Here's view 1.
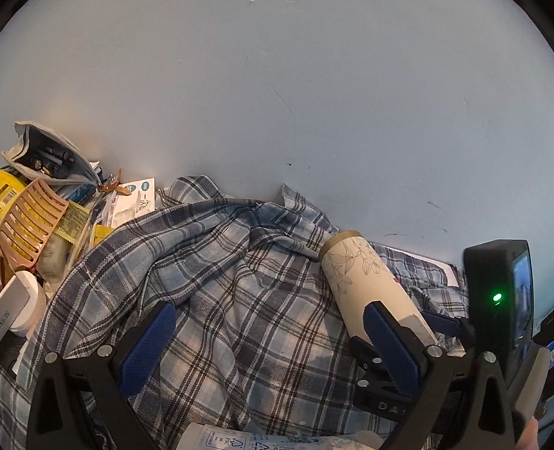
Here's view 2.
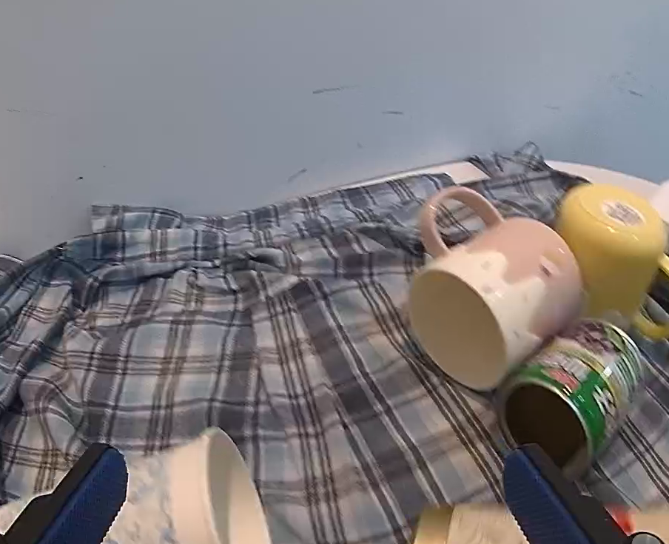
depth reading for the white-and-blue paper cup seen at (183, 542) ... 0.139 meters
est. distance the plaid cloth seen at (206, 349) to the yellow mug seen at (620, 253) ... 0.296 meters
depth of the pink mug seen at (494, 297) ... 0.231 meters
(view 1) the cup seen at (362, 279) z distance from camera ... 0.218 meters
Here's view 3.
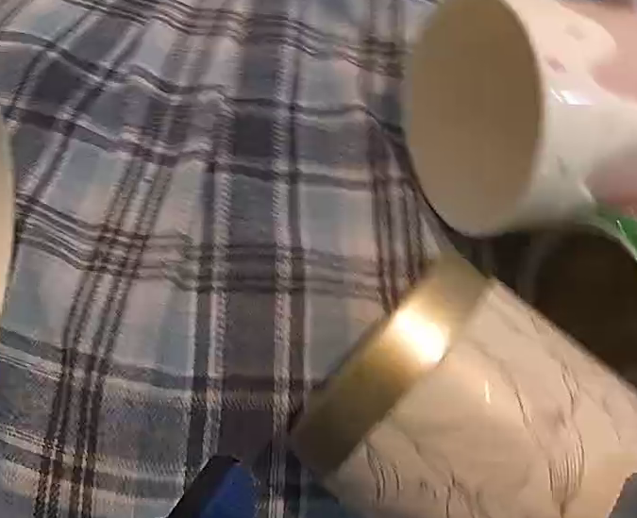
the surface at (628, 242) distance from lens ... 0.148 meters
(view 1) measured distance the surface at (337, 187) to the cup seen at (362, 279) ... 0.153 meters
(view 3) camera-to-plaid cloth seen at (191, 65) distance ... 0.212 meters
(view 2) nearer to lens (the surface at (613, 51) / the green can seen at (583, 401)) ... the green can seen at (583, 401)
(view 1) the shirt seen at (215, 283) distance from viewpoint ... 0.228 meters
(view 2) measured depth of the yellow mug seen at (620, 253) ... 0.249 meters
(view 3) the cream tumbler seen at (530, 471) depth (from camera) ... 0.107 meters
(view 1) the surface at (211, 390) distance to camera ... 0.154 meters
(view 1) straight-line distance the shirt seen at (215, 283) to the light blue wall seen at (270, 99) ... 0.225 meters
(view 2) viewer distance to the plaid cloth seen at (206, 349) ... 0.324 meters
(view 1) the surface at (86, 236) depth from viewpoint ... 0.204 meters
